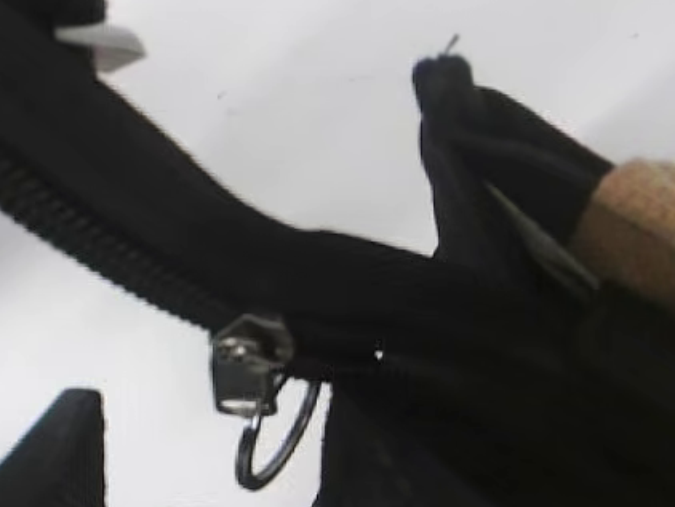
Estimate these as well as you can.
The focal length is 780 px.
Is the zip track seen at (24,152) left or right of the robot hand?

left

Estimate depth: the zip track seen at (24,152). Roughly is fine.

approx. 92 millimetres

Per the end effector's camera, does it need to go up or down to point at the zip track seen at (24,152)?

up

